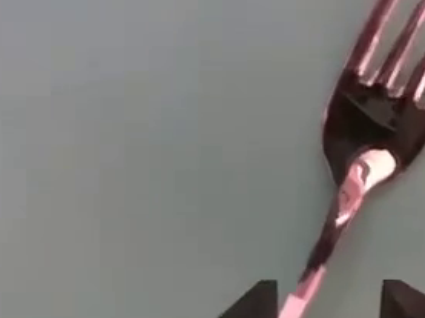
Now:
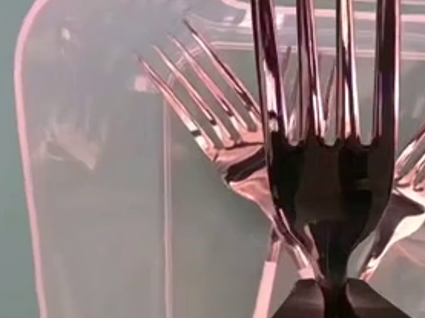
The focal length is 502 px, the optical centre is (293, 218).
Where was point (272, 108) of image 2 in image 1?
moved
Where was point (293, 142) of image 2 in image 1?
moved
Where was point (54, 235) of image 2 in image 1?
out of view
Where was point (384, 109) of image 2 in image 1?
moved
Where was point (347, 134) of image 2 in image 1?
moved
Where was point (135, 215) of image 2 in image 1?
out of view
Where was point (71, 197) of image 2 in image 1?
out of view
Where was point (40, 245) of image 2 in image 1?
out of view
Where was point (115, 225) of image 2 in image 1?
out of view
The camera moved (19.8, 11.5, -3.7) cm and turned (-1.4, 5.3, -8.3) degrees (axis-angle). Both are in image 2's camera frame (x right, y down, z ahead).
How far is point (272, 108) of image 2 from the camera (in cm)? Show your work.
Same point in image 1: it moved, so can't triangulate
Estimated depth: about 10.4 cm
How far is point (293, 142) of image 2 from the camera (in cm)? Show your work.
Same point in image 1: it moved, so can't triangulate
Estimated depth: about 10.2 cm
